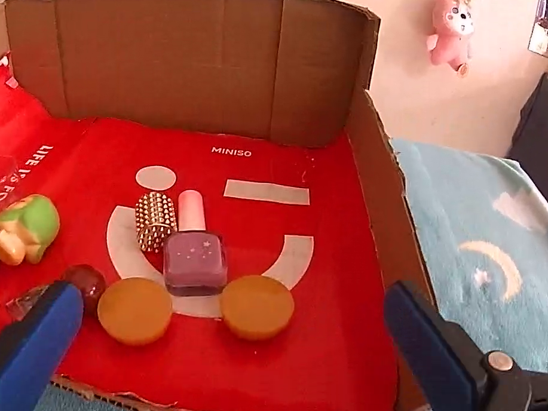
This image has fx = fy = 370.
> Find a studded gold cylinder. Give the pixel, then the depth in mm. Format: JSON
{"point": [156, 221], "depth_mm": 214}
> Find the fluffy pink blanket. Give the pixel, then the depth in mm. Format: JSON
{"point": null, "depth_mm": null}
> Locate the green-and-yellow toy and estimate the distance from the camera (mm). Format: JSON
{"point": [28, 230], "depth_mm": 182}
